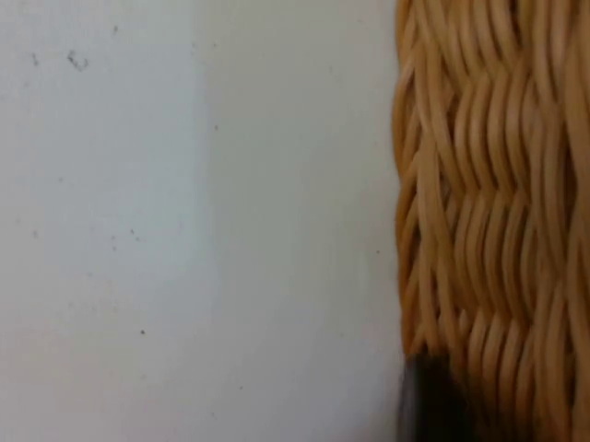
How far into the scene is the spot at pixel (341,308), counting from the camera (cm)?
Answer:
approximately 13.6 centimeters
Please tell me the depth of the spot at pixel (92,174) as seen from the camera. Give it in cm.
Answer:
approximately 10.7 centimeters
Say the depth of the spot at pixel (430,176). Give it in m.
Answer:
approximately 0.133 meters
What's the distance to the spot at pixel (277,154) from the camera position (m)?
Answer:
approximately 0.126 meters
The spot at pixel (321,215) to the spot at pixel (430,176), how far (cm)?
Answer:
approximately 2.7 centimeters
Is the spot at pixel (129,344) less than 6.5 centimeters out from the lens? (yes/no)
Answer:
no
